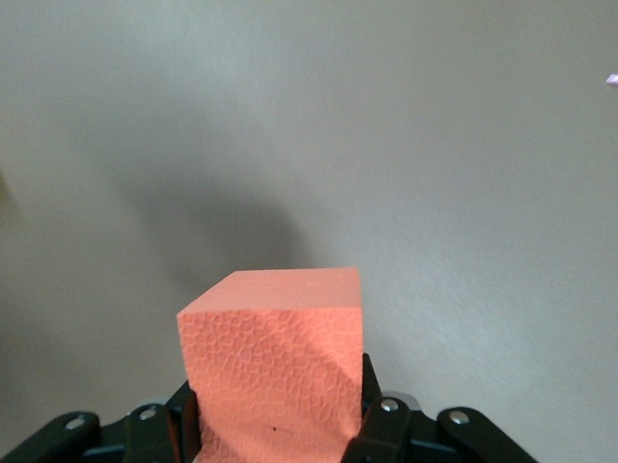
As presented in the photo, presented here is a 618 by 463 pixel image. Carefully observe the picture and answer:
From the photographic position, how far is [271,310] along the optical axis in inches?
4.48

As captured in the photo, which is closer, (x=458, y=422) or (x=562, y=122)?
(x=458, y=422)

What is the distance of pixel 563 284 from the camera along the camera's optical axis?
0.257 meters

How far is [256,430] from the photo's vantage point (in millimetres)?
121

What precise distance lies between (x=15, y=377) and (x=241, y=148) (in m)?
0.240

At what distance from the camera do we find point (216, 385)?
0.394ft

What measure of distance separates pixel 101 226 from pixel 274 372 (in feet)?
0.709

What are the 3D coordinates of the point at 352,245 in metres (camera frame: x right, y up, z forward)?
(0.029, -0.009, 0.264)

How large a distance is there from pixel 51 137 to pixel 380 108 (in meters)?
0.242

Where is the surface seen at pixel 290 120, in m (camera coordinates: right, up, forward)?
(-0.015, 0.081, 0.266)

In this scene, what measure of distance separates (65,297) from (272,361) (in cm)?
23.2

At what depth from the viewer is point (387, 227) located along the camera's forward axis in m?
0.263

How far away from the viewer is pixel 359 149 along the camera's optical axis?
0.865ft

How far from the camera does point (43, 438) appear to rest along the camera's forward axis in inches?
3.91

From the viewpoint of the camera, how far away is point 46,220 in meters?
0.274

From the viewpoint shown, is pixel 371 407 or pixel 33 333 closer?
pixel 371 407

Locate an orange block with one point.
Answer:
[274, 371]

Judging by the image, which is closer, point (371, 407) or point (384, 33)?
point (371, 407)
